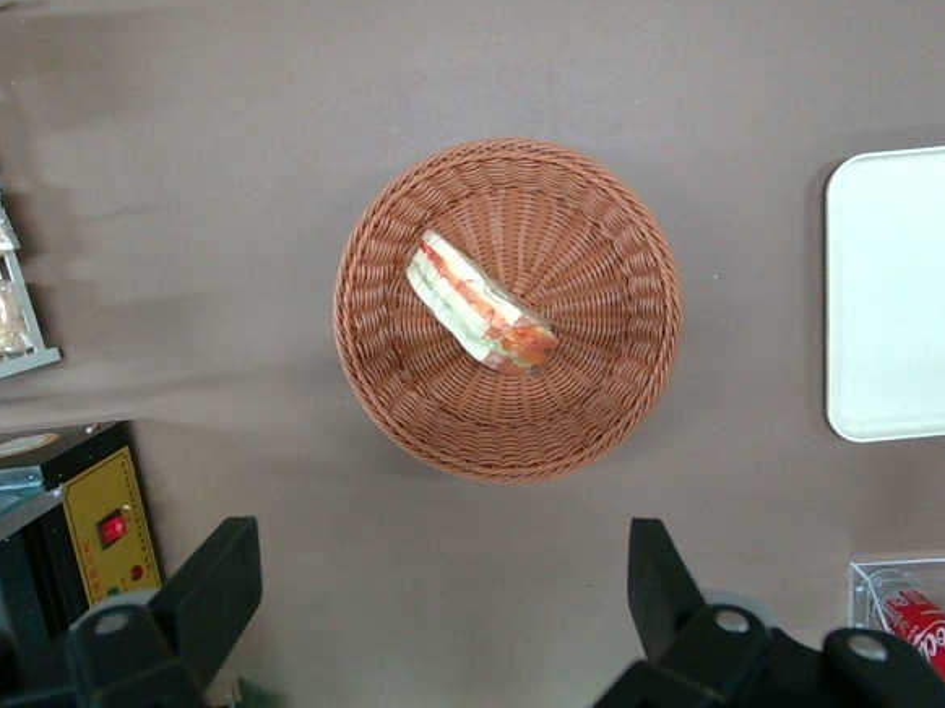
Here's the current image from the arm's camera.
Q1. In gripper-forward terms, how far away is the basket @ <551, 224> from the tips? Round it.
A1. Around 41 cm

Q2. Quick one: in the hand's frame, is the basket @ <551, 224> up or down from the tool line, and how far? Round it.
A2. 8 cm up

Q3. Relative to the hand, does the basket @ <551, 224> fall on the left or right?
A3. Right

